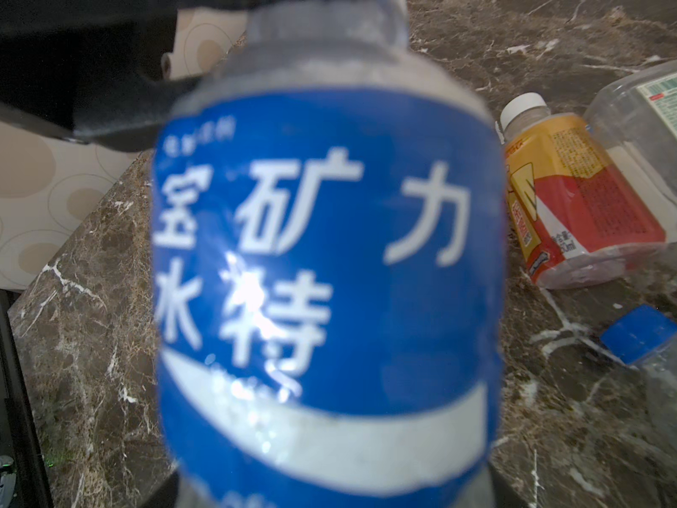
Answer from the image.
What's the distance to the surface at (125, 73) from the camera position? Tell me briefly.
That's 7.1 cm.
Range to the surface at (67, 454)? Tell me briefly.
Its depth is about 28.7 cm.
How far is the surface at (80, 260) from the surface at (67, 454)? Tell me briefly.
~24.0 cm
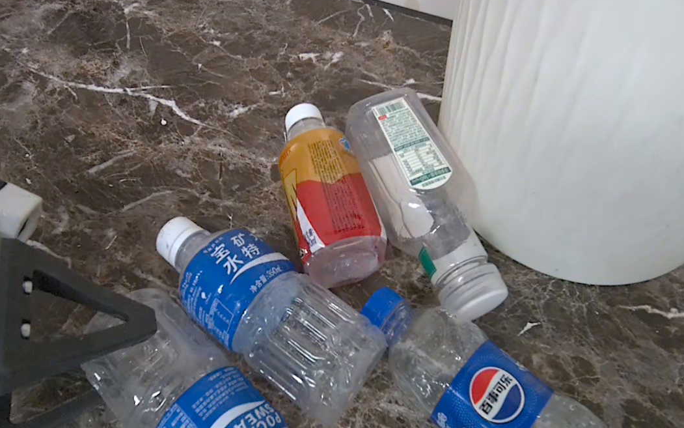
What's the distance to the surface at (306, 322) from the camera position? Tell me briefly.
That's 24.1 cm.
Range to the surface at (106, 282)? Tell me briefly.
Its depth is about 31.9 cm.
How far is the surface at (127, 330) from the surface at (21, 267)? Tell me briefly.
~5.6 cm
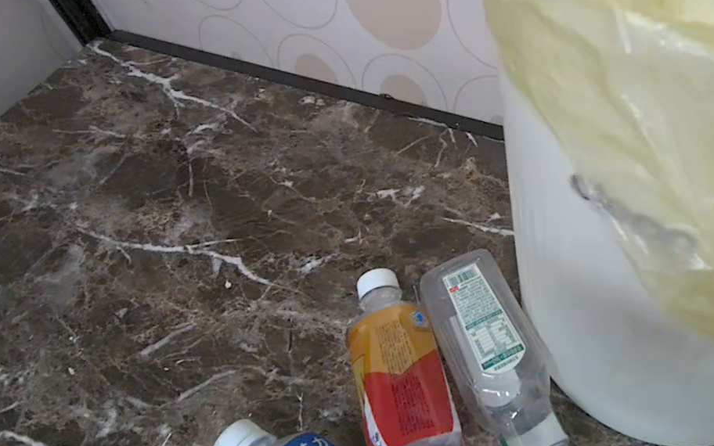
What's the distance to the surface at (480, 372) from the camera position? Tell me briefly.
That's 32.2 cm.
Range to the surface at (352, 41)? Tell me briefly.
Its depth is about 57.8 cm.
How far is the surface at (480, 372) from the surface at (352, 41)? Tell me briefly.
~37.8 cm
